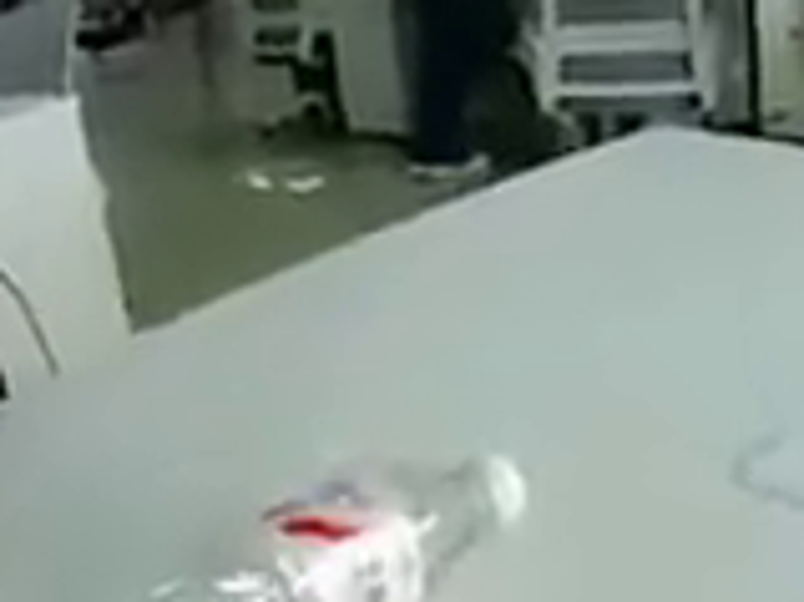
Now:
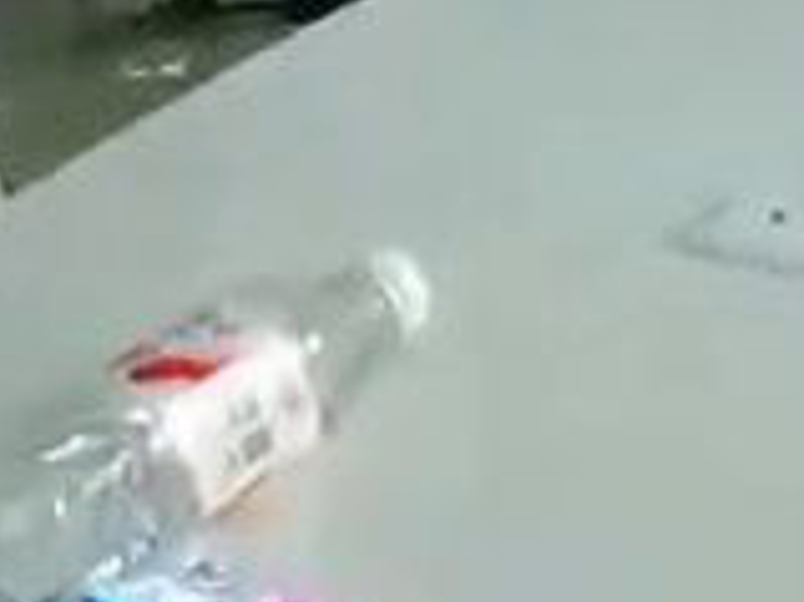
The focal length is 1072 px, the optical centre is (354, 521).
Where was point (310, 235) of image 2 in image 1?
[424, 415]
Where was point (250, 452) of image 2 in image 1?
out of view
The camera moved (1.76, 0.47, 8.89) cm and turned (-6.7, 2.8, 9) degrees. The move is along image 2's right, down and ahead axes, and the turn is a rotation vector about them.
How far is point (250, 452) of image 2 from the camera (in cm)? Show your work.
In image 1: out of view, so can't triangulate
Depth ≈ 33.2 cm
